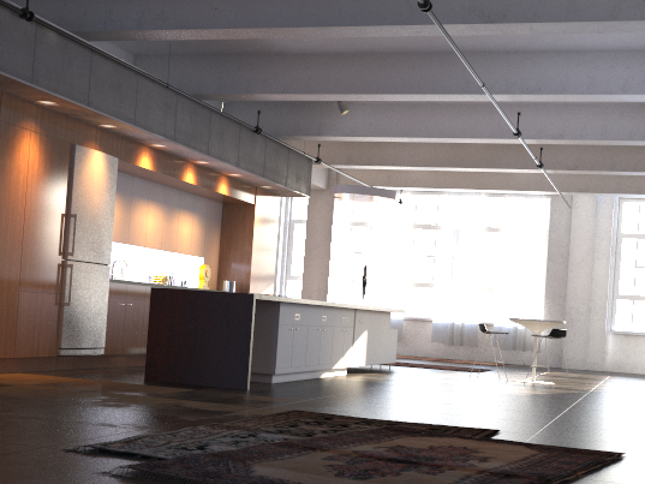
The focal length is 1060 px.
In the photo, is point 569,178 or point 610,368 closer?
point 569,178

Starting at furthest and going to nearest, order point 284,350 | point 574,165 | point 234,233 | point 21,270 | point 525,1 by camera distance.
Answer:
point 574,165 > point 234,233 > point 284,350 > point 21,270 > point 525,1

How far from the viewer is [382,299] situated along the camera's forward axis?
24.3 metres

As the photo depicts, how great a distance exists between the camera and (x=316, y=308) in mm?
12913

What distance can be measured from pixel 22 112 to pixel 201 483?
6.77m

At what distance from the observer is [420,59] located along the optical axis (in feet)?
41.6

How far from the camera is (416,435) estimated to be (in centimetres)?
716

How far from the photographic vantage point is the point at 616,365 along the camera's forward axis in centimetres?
2280

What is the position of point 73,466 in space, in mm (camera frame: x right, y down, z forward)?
(-1180, 1067, 4991)

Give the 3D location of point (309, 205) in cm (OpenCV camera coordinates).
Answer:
(-28, -73, 2202)

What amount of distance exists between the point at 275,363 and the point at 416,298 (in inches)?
506

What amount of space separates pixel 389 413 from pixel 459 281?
15016 millimetres

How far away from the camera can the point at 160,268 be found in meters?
15.3

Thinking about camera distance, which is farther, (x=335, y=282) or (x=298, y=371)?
(x=335, y=282)

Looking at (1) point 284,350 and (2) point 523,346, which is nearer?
(1) point 284,350

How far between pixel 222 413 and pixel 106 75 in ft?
15.0

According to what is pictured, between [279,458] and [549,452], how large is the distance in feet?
6.68

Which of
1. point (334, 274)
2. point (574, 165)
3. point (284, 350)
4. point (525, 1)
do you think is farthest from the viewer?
point (334, 274)

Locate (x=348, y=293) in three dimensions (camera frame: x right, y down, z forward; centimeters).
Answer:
(61, 121, 2468)

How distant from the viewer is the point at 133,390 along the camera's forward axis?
373 inches

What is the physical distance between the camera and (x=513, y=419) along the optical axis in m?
9.23

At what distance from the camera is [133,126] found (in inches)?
461

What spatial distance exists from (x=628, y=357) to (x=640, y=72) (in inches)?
475
